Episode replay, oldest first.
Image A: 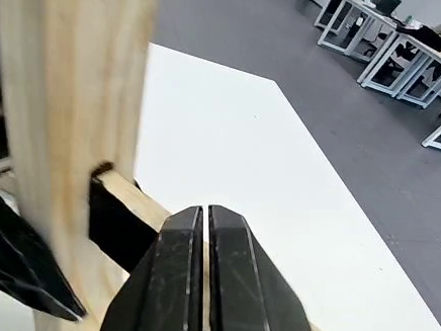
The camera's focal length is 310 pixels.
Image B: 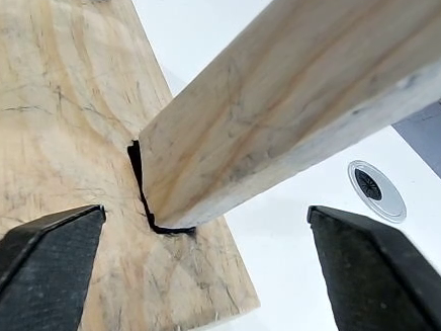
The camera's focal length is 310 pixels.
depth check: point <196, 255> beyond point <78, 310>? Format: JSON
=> {"answer": true}
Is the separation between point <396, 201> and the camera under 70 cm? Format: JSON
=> {"answer": true}
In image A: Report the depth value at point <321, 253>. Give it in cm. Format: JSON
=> {"answer_cm": 33.5}
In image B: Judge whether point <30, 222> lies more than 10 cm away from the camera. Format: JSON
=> {"answer": false}
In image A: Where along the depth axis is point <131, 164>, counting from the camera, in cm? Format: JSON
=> {"answer_cm": 10.9}
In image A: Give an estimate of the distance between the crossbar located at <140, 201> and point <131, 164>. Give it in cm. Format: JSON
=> {"answer_cm": 2.0}
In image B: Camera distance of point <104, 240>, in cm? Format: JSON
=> {"answer_cm": 10.1}
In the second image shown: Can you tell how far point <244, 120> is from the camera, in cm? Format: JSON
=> {"answer_cm": 8.7}
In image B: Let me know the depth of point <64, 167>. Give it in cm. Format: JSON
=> {"answer_cm": 10.9}
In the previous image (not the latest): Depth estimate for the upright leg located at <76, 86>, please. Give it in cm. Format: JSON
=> {"answer_cm": 7.8}
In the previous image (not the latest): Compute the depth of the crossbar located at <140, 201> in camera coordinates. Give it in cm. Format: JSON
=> {"answer_cm": 9.4}
